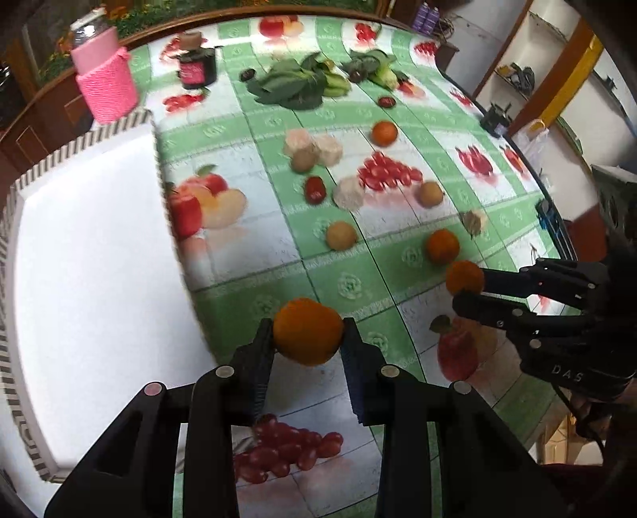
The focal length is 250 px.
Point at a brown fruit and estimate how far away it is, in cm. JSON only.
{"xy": [341, 236], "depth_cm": 18.5}
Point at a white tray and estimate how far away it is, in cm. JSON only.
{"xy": [98, 313], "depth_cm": 14.0}
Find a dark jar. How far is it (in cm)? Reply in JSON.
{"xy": [198, 65], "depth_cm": 23.1}
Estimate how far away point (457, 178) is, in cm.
26.4
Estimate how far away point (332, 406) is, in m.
0.153
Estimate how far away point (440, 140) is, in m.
0.292
